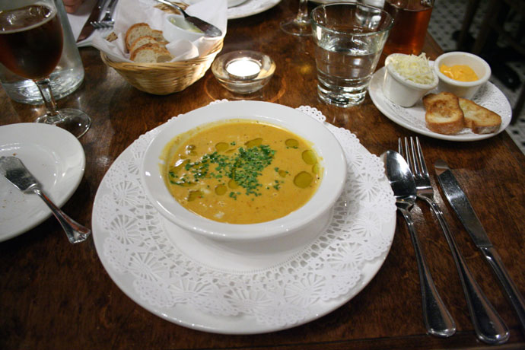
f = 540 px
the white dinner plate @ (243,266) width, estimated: 249 millimetres
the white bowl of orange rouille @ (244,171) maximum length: 193 millimetres
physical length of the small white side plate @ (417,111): 166 millimetres
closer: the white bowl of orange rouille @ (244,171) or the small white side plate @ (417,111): The white bowl of orange rouille
